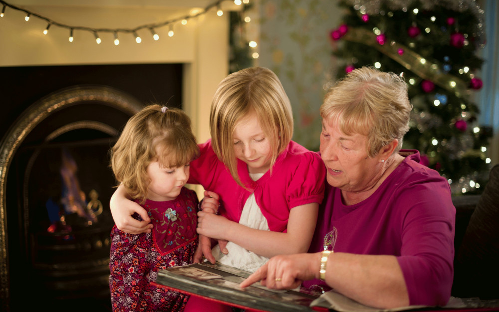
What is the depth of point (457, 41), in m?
2.826
